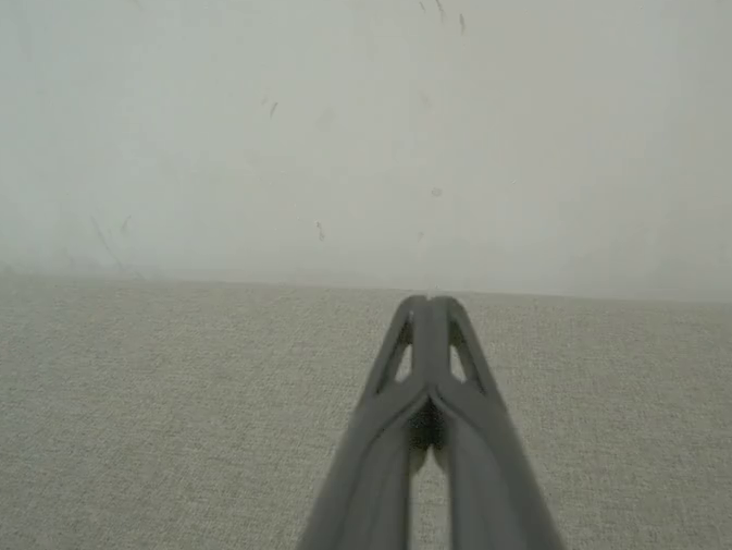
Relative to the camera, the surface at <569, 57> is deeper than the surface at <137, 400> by 11.0 cm.
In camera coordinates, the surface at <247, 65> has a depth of 51.3 cm.
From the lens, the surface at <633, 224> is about 49.4 cm away.
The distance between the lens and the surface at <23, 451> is 30.0 cm.
